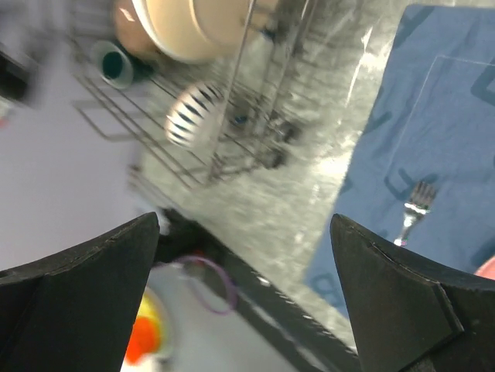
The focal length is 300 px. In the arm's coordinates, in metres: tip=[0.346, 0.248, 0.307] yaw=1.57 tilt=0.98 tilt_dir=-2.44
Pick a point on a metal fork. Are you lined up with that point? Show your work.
Metal fork: pixel (418, 204)
Going straight down, the gripper lands at: (422, 166)
Offset right in the image ~ 0.000 m
Offset up in the image ~ -0.046 m
Image right, in the arm's axes = (cos(yaw), sin(yaw)) = (cos(1.57), sin(1.57)) = (0.001, 1.000)
Image up, in the arm's axes = (-sin(yaw), cos(yaw)) = (-1.000, 0.001)
Move = offset right * image right + offset up * image up = 0.000 * (0.001, 1.000) + (-0.046) * (-1.000, 0.001) = (0.046, 0.000) m
Goal = tip + move = (0.346, 0.248) + (0.046, 0.000) = (0.392, 0.248) m
Length of the move = sqrt(0.046**2 + 0.000**2) = 0.046 m
Lined up (within 0.02 m)? 0.046 >= 0.02, so no
